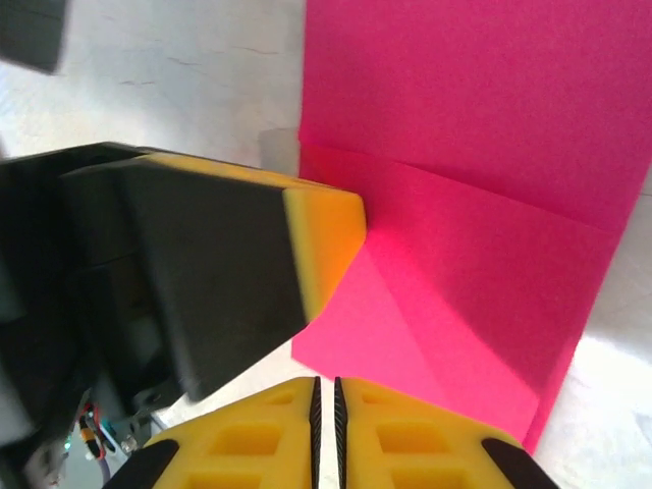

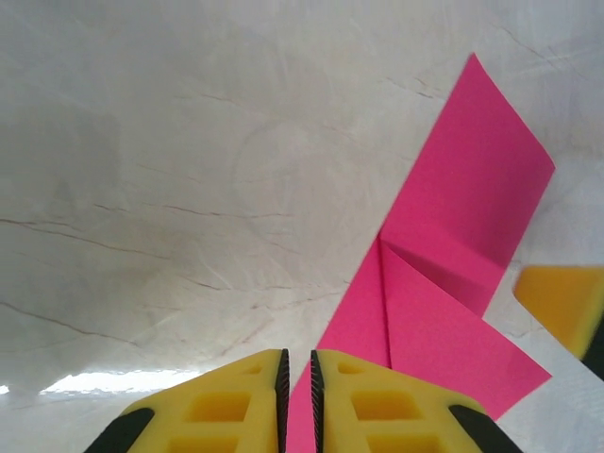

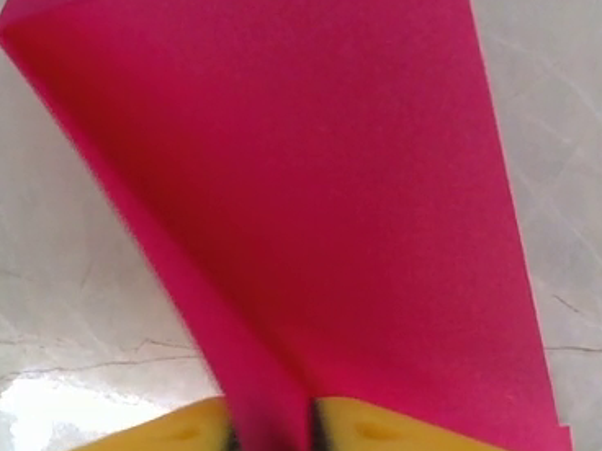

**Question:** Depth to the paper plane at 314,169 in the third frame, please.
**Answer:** 0.114 metres

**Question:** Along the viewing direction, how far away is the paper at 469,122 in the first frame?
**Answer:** 0.103 metres

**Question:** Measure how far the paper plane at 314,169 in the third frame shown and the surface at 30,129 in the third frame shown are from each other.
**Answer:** 0.051 metres

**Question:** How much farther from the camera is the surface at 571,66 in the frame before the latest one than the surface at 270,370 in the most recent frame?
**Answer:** 0.095 metres

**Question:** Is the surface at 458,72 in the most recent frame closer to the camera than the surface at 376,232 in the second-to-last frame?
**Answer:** Yes

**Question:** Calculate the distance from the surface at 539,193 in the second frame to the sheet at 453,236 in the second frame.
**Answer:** 0.082 metres

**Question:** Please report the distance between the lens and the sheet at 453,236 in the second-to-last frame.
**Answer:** 0.181 metres

